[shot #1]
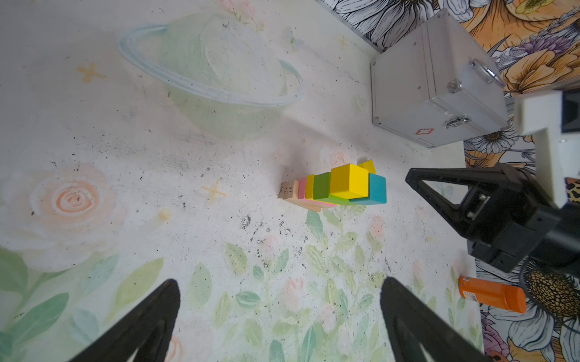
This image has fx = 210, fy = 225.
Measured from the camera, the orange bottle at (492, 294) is 524 millimetres away.
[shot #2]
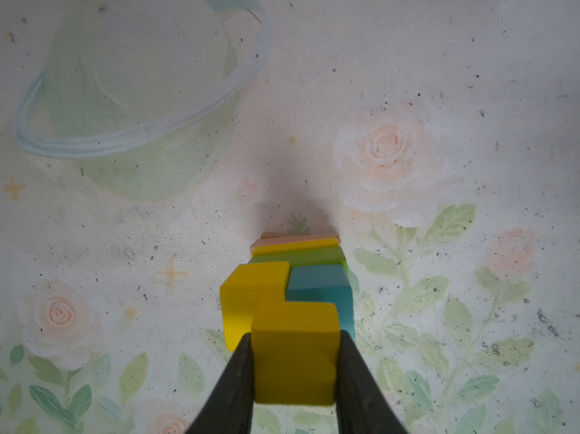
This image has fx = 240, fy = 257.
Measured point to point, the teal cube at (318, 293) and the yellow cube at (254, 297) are 29 millimetres apart.
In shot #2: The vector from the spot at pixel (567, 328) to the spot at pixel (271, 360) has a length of 316 millimetres.
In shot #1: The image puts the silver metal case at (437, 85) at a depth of 376 millimetres.
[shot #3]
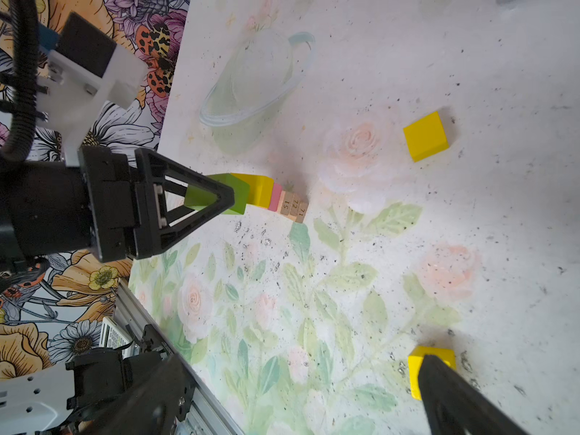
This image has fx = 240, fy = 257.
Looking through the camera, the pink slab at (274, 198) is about 270 millimetres away.
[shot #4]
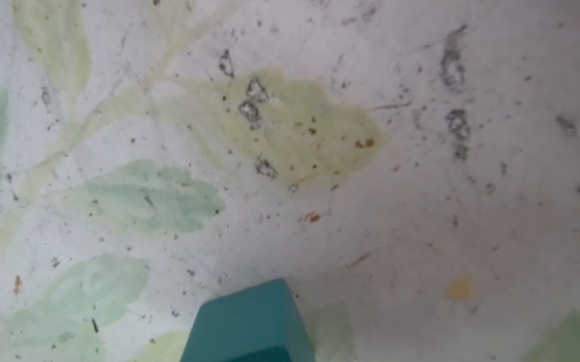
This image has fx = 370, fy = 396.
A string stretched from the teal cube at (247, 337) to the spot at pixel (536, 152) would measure 88 millimetres.
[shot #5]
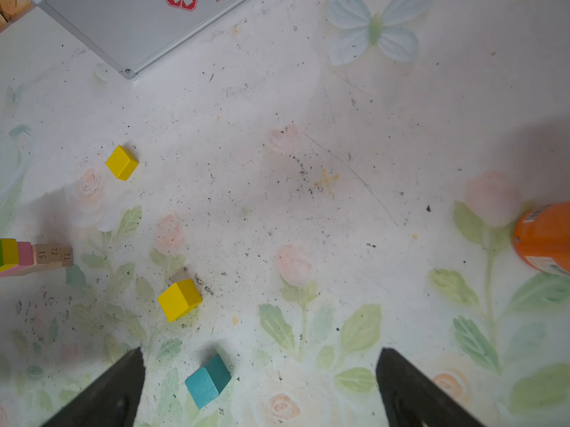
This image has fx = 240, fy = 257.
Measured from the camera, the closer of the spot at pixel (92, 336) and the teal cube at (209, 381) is the teal cube at (209, 381).
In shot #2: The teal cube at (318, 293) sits 109 millimetres from the camera.
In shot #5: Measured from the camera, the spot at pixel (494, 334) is 218 millimetres away.
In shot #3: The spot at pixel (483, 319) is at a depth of 180 millimetres.
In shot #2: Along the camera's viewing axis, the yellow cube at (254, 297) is 111 millimetres out.
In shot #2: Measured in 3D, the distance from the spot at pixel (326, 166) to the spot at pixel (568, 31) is 230 millimetres.
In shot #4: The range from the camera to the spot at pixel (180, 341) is 120 millimetres.
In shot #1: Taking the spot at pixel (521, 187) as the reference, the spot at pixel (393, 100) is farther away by 250 millimetres.
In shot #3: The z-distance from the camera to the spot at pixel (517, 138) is 185 millimetres.
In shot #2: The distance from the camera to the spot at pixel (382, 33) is 211 millimetres.
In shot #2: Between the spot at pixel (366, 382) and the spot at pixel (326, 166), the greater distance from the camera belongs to the spot at pixel (326, 166).
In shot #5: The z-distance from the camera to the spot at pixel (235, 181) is 277 millimetres.
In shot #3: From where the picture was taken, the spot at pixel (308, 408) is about 264 millimetres away.
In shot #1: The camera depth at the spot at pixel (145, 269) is 227 millimetres.
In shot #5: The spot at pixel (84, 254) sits 307 millimetres from the camera.
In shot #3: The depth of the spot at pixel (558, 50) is 179 millimetres.
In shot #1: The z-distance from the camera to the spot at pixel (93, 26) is 227 millimetres.
